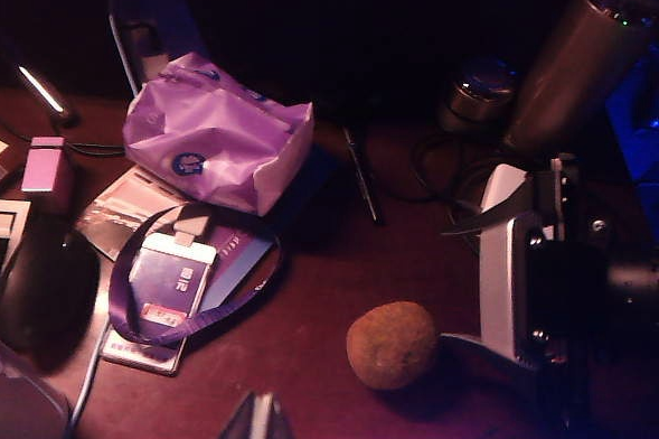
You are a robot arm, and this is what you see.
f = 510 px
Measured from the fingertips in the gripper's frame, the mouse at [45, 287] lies 7.3 inches to the left, 6.2 inches down and 9.0 inches forward.
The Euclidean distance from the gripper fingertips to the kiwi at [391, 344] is 11.2 inches.
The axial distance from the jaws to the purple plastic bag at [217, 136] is 12.2 inches.
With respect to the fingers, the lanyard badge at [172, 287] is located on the left.
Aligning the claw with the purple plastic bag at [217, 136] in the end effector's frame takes 2.7 inches to the left and 2.9 inches down.
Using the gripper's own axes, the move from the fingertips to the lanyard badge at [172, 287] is 4.2 inches to the left, 7.3 inches down and 10.3 inches forward.
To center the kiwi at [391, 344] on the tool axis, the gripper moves 2.6 inches to the right and 7.4 inches down.
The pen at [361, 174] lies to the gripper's right.
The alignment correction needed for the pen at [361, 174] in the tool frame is 2.2 inches to the right and 5.5 inches down.
